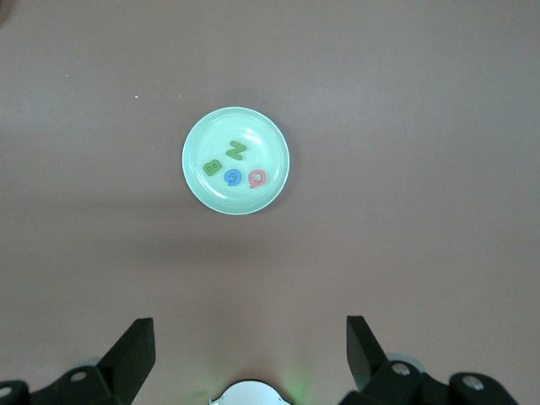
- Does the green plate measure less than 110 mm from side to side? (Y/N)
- N
